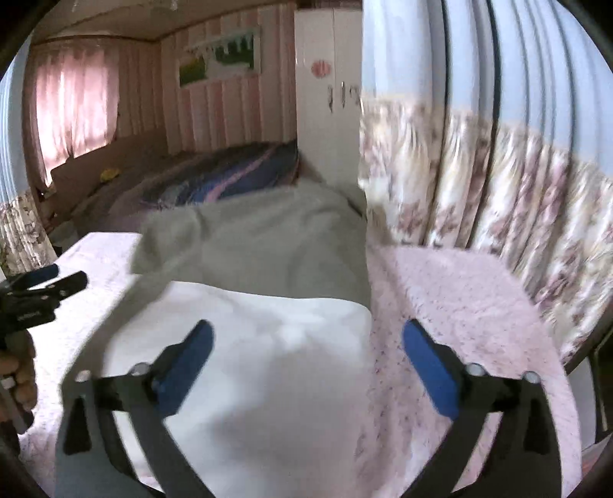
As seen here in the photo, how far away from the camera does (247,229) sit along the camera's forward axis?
0.855ft

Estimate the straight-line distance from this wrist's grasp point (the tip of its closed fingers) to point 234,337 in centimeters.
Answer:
5.3

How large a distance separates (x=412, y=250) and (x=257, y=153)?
2154 millimetres

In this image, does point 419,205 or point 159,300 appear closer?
point 159,300

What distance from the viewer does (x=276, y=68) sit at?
225.4 centimetres

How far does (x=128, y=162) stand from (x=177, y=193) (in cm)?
196.9

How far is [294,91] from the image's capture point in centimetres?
241.7

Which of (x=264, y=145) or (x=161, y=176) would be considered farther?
(x=264, y=145)

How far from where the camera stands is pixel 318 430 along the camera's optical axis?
96 mm

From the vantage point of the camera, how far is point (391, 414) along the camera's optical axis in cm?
15.3

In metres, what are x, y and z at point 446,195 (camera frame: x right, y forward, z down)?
(0.220, 0.320, -0.089)

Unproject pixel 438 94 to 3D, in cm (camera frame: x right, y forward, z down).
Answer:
(18.5, 23.9, -22.3)

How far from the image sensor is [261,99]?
2510mm

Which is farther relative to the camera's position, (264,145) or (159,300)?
(264,145)

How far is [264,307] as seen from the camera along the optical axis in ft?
0.555

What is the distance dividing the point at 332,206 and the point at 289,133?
2.864 meters

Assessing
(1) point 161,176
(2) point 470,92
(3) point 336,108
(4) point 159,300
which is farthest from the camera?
(3) point 336,108

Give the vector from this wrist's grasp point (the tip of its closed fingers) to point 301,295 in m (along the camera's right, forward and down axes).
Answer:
(-0.006, 0.054, -0.002)

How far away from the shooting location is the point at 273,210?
284mm

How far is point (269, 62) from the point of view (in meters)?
2.209

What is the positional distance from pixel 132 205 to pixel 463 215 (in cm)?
179.9

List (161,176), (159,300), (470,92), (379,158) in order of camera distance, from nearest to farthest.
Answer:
(159,300) < (470,92) < (379,158) < (161,176)

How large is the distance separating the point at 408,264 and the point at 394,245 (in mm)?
63

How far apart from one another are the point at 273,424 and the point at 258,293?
0.106 meters

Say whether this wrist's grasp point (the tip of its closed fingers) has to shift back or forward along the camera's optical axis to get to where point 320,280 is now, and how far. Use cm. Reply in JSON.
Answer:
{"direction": "forward", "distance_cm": 6.9}

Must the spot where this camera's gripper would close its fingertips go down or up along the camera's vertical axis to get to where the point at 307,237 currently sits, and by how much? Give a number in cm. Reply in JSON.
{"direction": "up", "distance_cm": 5.1}

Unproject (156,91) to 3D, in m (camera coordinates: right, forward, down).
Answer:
(-2.283, 2.381, -2.422)
